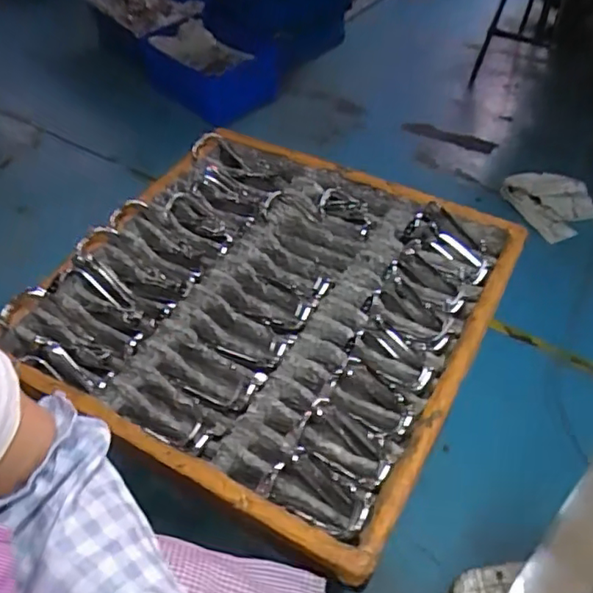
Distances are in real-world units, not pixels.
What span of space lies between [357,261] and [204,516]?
1.368 feet

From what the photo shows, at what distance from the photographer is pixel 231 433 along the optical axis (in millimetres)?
666

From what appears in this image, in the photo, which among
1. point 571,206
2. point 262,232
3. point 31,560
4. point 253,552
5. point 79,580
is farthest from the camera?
point 571,206

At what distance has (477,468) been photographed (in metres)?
1.352

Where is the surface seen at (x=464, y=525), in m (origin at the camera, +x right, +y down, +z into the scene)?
(0.363, 0.495, 1.267)

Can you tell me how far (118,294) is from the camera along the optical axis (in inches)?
32.52

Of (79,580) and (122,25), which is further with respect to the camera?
(122,25)

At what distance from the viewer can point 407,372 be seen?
2.388ft

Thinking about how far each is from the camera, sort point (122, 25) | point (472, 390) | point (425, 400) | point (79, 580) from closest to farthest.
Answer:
point (79, 580) → point (425, 400) → point (472, 390) → point (122, 25)

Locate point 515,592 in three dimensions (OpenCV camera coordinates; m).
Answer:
(0.163, 0.221, 0.436)

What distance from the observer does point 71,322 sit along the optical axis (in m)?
0.786

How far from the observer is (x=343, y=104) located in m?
2.317

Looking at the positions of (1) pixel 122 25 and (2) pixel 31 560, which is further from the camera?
(1) pixel 122 25

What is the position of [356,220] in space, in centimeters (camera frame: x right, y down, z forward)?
(9.5, -11.9, 92.1)

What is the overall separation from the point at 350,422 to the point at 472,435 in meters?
0.811

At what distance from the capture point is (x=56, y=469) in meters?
0.364

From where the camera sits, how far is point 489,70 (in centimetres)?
258.4

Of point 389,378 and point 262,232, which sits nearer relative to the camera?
point 389,378

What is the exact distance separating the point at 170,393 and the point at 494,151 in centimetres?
189.6

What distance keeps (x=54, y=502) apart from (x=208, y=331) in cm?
41.7

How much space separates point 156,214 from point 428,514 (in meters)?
0.892

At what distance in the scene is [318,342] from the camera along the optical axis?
746mm

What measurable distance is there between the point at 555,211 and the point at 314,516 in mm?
1662
